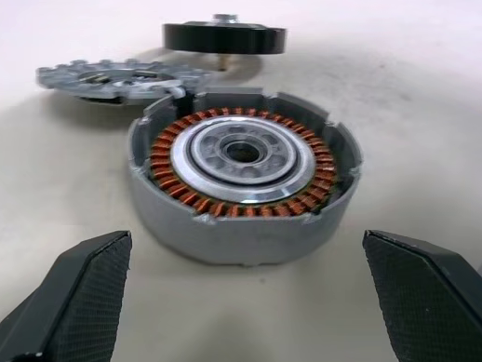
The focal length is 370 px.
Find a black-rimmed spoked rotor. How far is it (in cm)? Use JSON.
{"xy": [225, 37], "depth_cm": 21.1}
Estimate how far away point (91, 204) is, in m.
0.152
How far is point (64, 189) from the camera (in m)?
0.157
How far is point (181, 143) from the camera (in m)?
0.148
